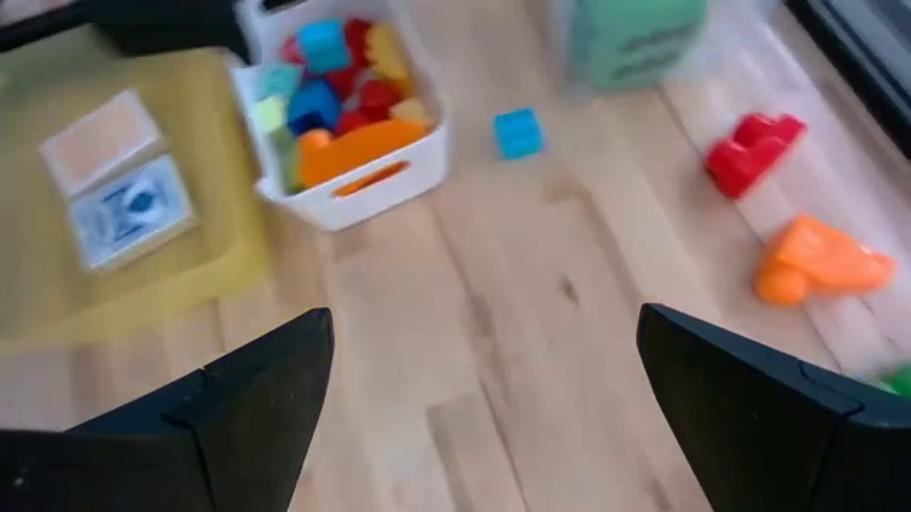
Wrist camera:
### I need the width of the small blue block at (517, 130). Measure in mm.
about 35 millimetres

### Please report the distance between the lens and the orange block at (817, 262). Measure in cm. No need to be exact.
about 30 centimetres

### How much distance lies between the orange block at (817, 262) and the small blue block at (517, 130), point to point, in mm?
about 224 millimetres

